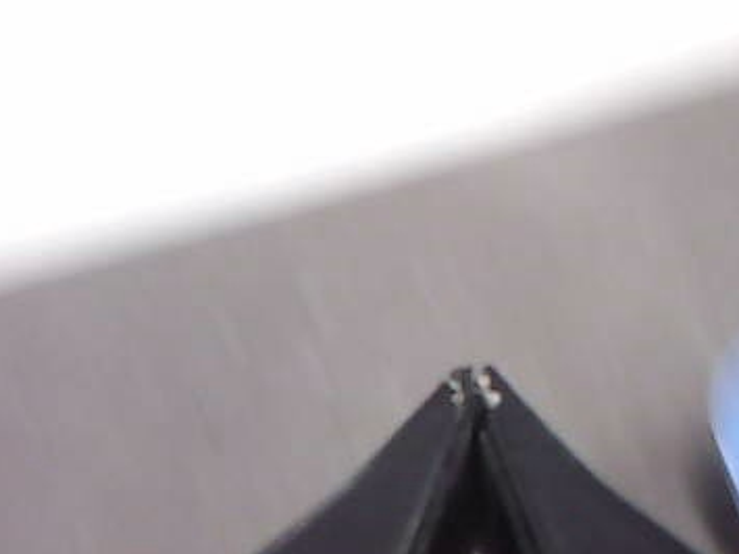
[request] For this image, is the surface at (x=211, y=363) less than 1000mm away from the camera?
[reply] yes
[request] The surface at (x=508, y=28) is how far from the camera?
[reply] About 857mm.
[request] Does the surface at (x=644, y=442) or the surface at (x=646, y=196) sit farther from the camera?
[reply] The surface at (x=646, y=196) is more distant.
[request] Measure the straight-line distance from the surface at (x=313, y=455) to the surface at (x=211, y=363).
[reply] 129mm or so.
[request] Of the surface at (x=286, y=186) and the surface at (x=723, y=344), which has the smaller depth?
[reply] The surface at (x=723, y=344).
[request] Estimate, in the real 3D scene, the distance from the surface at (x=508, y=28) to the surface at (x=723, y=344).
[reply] About 397mm, straight-line.
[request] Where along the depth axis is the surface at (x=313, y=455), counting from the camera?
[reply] It's about 575mm away.
